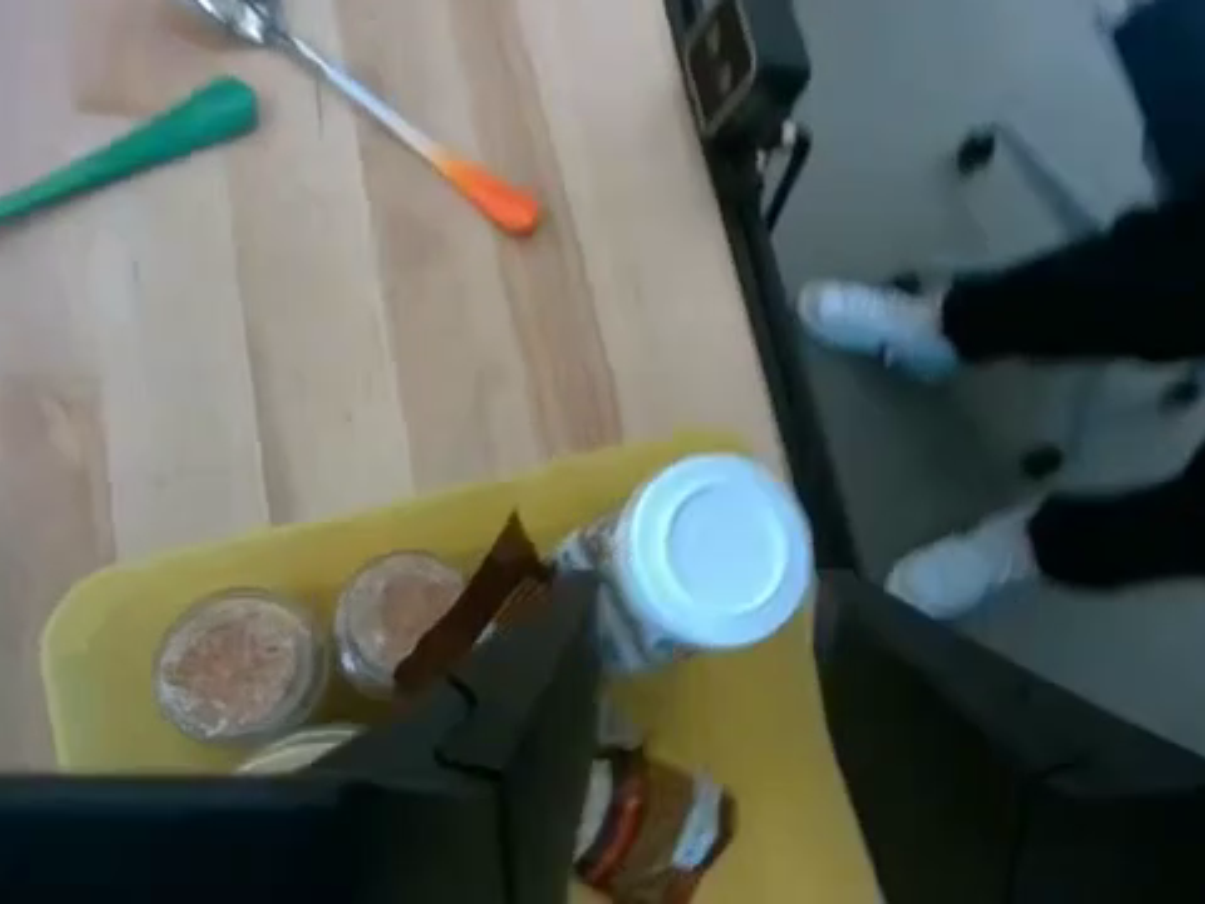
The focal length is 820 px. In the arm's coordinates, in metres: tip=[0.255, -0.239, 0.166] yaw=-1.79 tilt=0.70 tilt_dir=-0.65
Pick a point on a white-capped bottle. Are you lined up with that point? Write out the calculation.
White-capped bottle: at (694, 563)
Spot straight below the gripper: (498, 655)
Error right in the image ≈ 0.025 m
Error up in the image ≈ 0.016 m
Image right, in the arm's axes = (cos(yaw), sin(yaw)) = (cos(-1.79), sin(-1.79)) = (-0.217, -0.976)
Image up, in the arm's axes = (-sin(yaw), cos(yaw)) = (0.976, -0.217)
Move = error right * image right + error up * image up = 0.025 * (-0.217, -0.976) + 0.016 * (0.976, -0.217) = (0.010, -0.028) m
New position = tip + move = (0.255, -0.239) + (0.010, -0.028) = (0.265, -0.267) m
Distance to move = sqrt(0.010^2 + (-0.028)^2) = 0.030 m
Lined up (within 0.02 m)? 0.030 >= 0.02, so no
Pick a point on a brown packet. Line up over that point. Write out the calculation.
Brown packet: at (488, 583)
Spot straight below the gripper: (498, 655)
Error right in the image ≈ -0.013 m
Error up in the image ≈ 0.016 m
Image right, in the arm's axes = (cos(yaw), sin(yaw)) = (cos(-1.79), sin(-1.79)) = (-0.217, -0.976)
Image up, in the arm's axes = (-sin(yaw), cos(yaw)) = (0.976, -0.217)
Move = error right * image right + error up * image up = -0.013 * (-0.217, -0.976) + 0.016 * (0.976, -0.217) = (0.018, 0.009) m
New position = tip + move = (0.255, -0.239) + (0.018, 0.009) = (0.273, -0.230) m
Distance to move = sqrt(0.018^2 + 0.009^2) = 0.02012 m
Lined up already (within 0.02 m)? 0.02012 >= 0.02, so no
